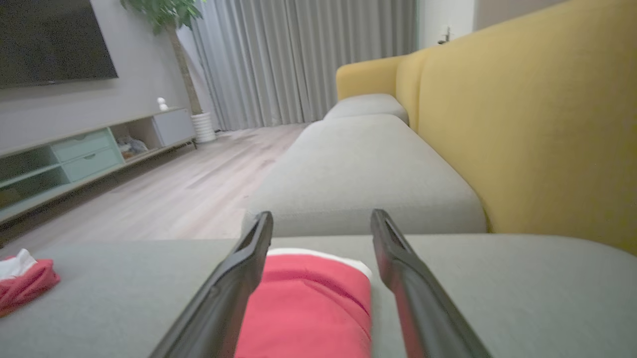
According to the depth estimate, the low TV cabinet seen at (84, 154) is 175.2 cm from the camera.
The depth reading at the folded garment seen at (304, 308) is 20.7 cm.
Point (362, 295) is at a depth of 22.4 cm.
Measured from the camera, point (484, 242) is 34.0 cm away.
